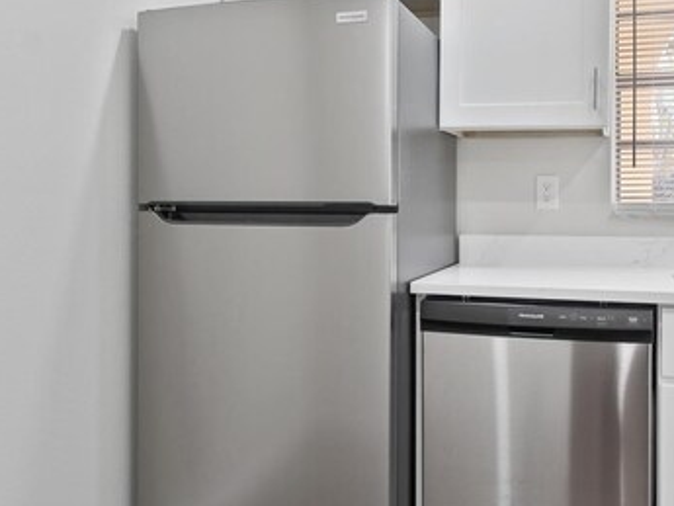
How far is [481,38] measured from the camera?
82.1 inches

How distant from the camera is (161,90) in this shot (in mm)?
2007

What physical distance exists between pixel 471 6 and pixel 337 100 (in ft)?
2.15

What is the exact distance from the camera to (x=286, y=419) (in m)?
1.87

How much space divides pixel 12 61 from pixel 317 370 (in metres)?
1.04

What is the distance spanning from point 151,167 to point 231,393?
69 cm

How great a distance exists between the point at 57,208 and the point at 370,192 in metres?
0.79

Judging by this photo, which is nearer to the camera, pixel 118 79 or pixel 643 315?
pixel 643 315

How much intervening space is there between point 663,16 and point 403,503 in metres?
1.80

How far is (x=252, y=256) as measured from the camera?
6.19 ft

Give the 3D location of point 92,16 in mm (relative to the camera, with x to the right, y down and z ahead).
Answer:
(-648, -642, 1944)

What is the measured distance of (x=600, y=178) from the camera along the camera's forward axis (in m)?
2.26

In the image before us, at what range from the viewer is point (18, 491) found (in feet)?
5.76

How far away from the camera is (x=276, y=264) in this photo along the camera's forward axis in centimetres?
186

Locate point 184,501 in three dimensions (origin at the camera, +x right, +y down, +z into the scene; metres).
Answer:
(-0.42, 0.70, 2.01)

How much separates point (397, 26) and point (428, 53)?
33 cm

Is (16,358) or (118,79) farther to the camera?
(118,79)

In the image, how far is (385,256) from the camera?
1749mm

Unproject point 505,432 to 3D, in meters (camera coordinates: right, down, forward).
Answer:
(0.45, 0.48, 1.78)

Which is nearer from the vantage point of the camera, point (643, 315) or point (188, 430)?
point (643, 315)

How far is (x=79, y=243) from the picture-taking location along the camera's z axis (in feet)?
6.29
